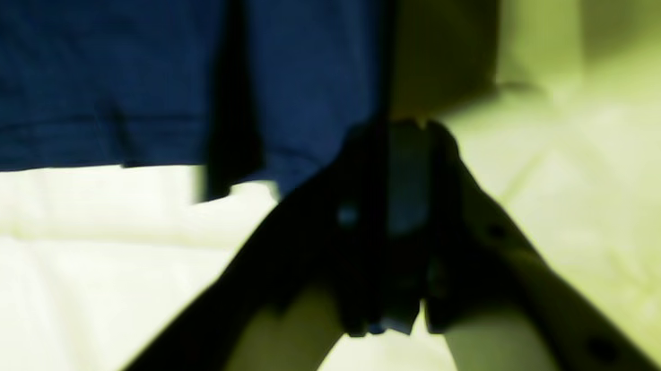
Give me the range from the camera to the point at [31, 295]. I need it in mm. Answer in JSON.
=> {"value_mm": 338}
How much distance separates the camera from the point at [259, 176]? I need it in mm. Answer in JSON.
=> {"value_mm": 211}
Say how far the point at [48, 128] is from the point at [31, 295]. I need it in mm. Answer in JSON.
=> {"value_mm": 153}
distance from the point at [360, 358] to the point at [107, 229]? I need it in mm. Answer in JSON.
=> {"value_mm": 158}
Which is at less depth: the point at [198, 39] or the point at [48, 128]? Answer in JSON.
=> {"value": "point at [198, 39]"}
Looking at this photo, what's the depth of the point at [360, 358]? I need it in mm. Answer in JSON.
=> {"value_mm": 262}
